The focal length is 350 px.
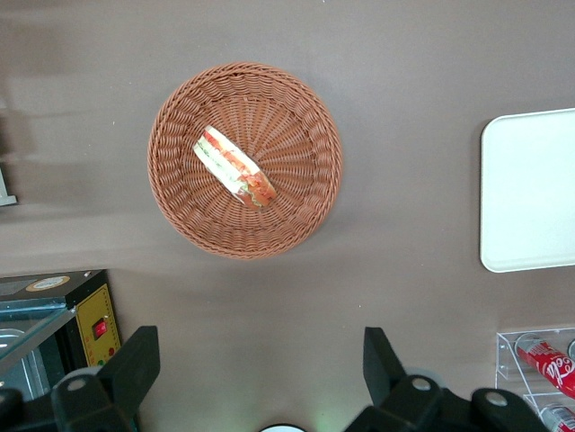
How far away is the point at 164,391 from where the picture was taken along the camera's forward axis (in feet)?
2.216

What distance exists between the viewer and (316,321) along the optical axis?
64.0 cm

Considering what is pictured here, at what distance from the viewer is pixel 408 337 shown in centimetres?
64.5

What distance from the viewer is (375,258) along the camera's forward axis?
0.612 metres

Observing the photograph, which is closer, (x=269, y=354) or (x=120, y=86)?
(x=120, y=86)

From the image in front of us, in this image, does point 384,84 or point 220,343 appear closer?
point 384,84

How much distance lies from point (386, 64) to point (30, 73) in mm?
562

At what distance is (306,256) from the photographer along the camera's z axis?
61.2cm

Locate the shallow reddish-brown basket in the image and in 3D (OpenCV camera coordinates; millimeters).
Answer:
(179,217), at (-175, -5, 550)

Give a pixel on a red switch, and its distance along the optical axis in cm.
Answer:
(100, 329), 57.7 cm

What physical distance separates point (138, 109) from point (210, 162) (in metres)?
0.179

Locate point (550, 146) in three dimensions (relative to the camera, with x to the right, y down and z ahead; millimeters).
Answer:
(425, -121, 565)

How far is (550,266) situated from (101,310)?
0.782 metres

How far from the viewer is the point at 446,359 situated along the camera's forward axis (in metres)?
0.655

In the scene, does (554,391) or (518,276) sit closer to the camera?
(518,276)

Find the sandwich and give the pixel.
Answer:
(235, 168)

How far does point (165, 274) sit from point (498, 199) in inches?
23.23

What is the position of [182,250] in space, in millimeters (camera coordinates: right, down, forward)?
(-188, 53, 612)

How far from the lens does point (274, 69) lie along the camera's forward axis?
49.7 cm

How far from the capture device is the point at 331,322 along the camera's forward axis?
0.640 meters

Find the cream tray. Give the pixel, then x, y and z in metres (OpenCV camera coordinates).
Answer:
[531,189], at (0.405, -0.052, 0.580)
